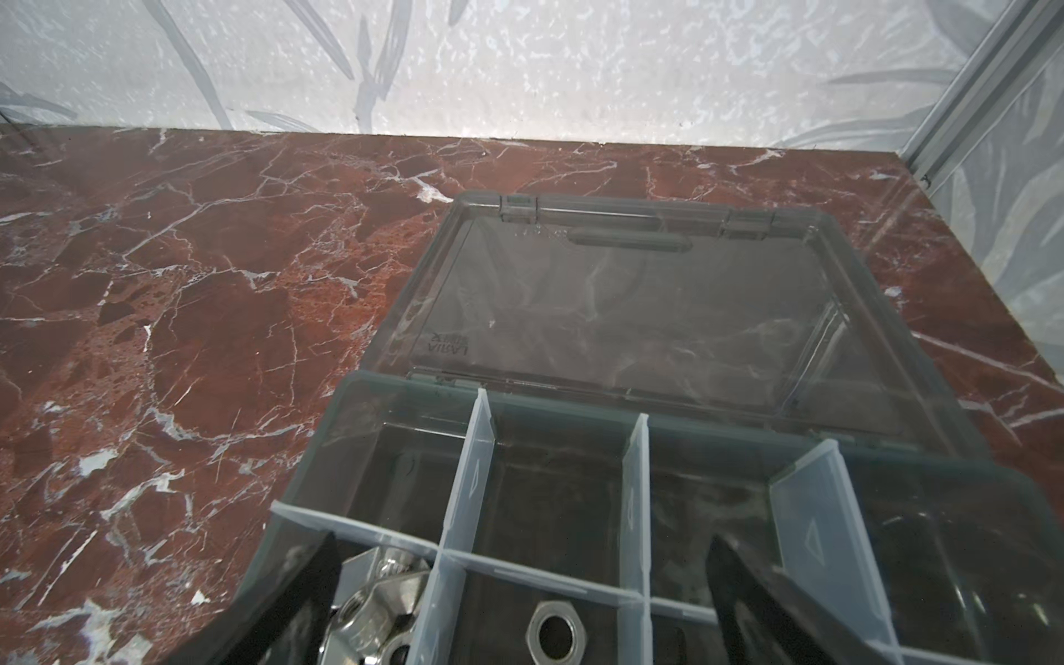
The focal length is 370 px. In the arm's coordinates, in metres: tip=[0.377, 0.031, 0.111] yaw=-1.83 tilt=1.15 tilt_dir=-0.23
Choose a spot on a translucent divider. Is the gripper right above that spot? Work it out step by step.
Translucent divider: at (460, 520)
Spot straight below the gripper: (534, 596)
Error right in the image ≈ -0.028 m
Error up in the image ≈ 0.019 m
Image right, in the arm's axes = (cos(yaw), sin(yaw)) = (cos(-1.83), sin(-1.83)) = (-0.256, -0.967)
Image up, in the arm's axes = (-sin(yaw), cos(yaw)) = (0.967, -0.256)
Move = error right · image right + error up · image up = -0.028 · (-0.256, -0.967) + 0.019 · (0.967, -0.256) = (0.026, 0.022) m
Target = tip + move = (0.377, 0.031) + (0.026, 0.022) = (0.403, 0.053) m
Length of the move = √(0.026² + 0.022²) = 0.034 m
Lined up (within 0.02 m)? 0.034 ≥ 0.02, so no
